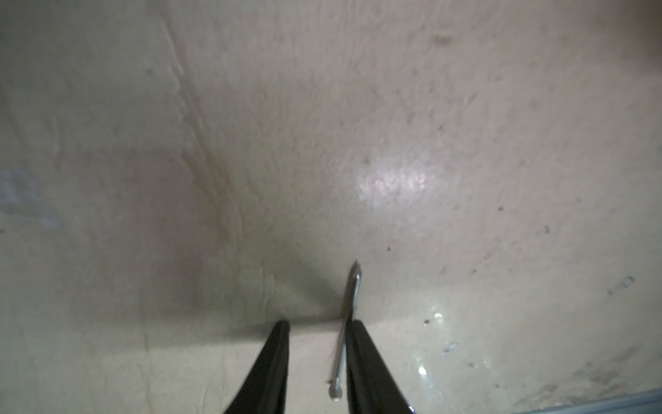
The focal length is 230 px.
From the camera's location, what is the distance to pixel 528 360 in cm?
12.0

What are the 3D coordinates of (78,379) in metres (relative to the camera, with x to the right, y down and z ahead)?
(-0.096, 0.065, 0.090)

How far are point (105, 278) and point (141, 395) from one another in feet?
0.20

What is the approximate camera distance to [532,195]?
0.247 feet

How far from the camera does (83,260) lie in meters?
0.07

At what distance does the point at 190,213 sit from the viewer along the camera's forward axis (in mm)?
65

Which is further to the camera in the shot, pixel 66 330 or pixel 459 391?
pixel 459 391

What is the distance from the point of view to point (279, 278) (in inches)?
3.07

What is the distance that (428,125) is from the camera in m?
0.06

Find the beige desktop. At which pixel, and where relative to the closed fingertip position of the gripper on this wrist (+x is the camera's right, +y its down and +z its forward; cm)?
[465, 143], offset (4.0, -6.6, -3.0)

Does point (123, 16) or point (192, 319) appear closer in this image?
point (123, 16)

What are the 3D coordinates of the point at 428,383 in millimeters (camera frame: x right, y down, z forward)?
(54, 88, 120)

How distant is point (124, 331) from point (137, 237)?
4.0 cm

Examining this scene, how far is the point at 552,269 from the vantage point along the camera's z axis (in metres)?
0.09

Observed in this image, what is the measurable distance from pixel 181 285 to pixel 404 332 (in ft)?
0.29

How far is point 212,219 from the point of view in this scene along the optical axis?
0.07 m

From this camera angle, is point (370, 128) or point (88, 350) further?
point (88, 350)

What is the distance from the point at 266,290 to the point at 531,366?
5.82 inches
